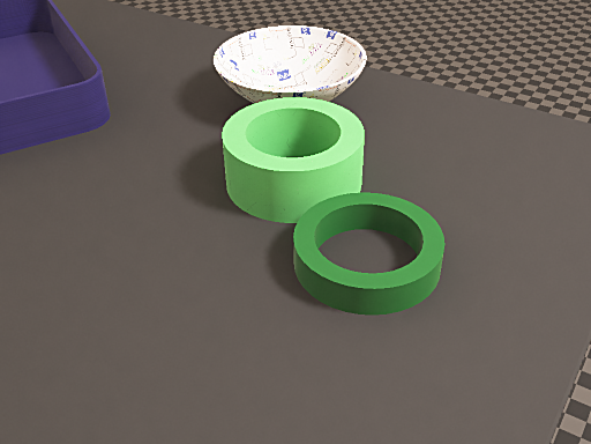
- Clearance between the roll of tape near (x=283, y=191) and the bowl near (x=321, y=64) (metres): 0.010
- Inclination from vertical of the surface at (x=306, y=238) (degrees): 90
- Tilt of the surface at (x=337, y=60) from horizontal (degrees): 48
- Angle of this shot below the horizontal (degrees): 38
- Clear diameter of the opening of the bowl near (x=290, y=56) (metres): 0.138
